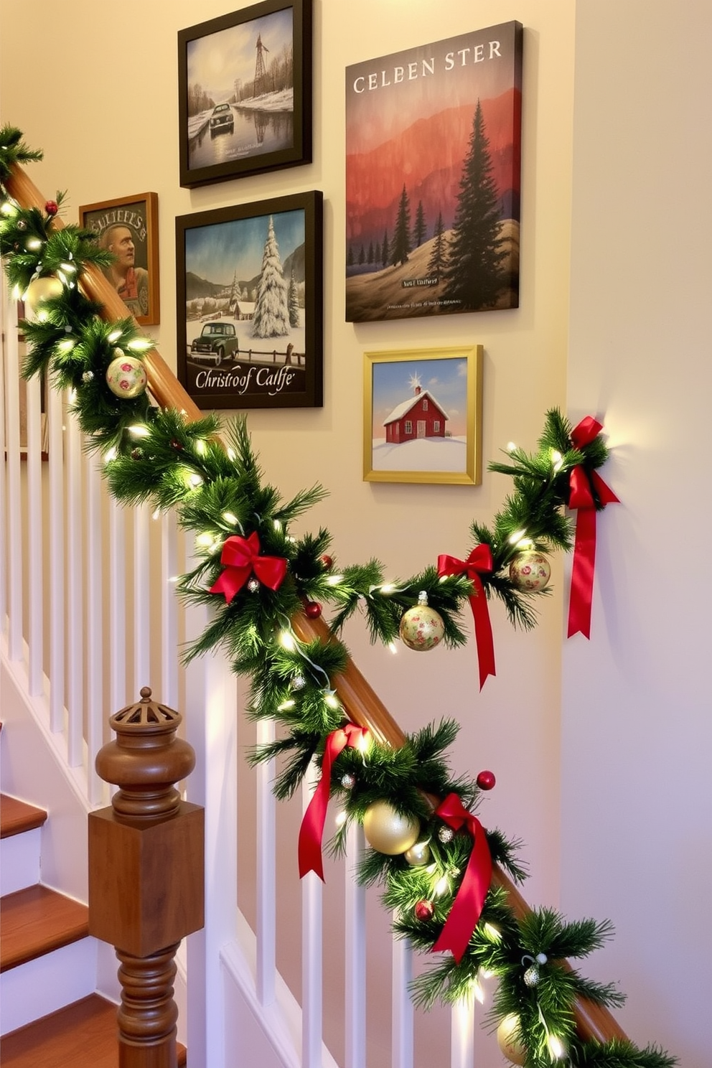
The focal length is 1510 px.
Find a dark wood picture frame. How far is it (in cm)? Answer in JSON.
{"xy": [245, 303], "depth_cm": 347.8}
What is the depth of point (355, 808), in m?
2.082
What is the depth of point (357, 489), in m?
3.300
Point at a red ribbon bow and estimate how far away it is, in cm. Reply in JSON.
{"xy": [585, 529], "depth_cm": 260.8}
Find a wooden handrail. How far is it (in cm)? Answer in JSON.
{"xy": [110, 306], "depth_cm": 245.8}
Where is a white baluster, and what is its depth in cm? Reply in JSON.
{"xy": [74, 594], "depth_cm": 272.0}
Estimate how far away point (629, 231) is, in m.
2.562
